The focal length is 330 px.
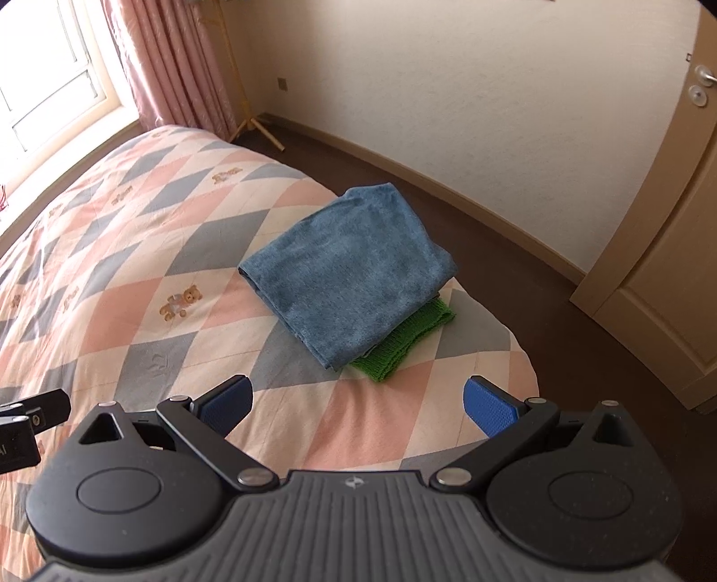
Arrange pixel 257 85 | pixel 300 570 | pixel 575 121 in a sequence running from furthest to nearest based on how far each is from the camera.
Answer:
pixel 257 85 > pixel 575 121 > pixel 300 570

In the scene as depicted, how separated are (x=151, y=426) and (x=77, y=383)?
0.600 m

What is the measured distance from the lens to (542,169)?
0.978 m

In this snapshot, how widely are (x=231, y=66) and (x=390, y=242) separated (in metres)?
1.726

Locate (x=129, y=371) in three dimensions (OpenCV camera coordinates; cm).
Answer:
(-37.8, 11.2, 45.5)

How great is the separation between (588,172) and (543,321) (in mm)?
560

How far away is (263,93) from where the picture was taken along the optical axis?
179.2cm

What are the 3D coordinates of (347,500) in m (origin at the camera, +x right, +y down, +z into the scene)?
(-0.002, 0.034, 0.051)

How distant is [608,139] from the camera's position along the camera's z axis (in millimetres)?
709

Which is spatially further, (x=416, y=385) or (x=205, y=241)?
(x=205, y=241)

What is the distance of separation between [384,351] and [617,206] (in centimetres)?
99.1

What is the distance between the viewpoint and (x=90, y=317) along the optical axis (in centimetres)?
48.7

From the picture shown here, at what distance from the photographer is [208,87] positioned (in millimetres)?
1442

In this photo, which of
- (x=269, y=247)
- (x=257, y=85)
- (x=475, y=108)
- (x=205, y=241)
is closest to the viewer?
(x=269, y=247)

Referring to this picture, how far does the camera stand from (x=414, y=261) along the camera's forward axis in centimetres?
45.3

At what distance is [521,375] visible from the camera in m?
0.464

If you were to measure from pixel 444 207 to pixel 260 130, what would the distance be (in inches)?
50.83

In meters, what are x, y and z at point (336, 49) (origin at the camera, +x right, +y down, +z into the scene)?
(-0.096, -1.150, 1.188)

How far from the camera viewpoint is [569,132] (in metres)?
0.804

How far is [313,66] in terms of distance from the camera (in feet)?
4.476

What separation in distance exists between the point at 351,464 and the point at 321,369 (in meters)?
0.136

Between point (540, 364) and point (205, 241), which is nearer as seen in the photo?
point (205, 241)

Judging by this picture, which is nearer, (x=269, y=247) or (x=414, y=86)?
(x=269, y=247)
